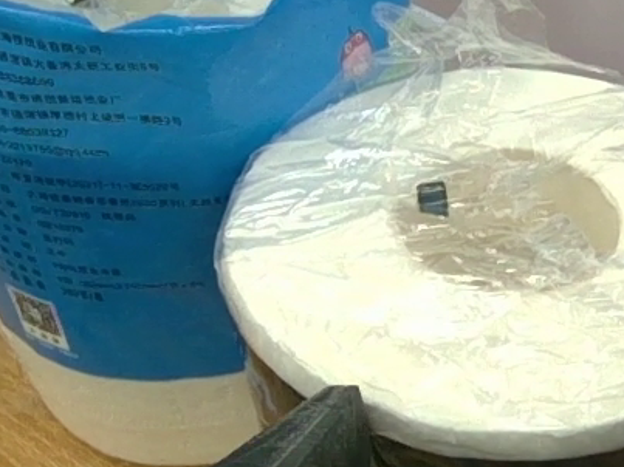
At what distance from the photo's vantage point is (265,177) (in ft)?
0.625

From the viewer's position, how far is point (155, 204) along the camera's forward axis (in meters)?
0.212

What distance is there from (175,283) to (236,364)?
2.9 centimetres

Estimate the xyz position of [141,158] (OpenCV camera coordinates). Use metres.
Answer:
(-0.031, -0.014, 0.205)

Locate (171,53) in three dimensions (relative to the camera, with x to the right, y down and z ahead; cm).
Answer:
(-2.4, -3.2, 19.3)

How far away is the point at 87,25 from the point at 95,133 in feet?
0.069

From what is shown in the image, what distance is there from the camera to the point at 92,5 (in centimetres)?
19.6

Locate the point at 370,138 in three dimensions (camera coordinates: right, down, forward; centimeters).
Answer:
(1.2, -1.8, 19.2)

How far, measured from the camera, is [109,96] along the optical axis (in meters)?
0.198

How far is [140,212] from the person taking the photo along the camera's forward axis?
213 millimetres

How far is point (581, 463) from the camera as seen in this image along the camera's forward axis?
140 mm

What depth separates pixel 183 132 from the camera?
0.660ft

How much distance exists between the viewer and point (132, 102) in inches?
7.80

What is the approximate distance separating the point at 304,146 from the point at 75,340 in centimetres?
8.1

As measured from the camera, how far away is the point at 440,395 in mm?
145
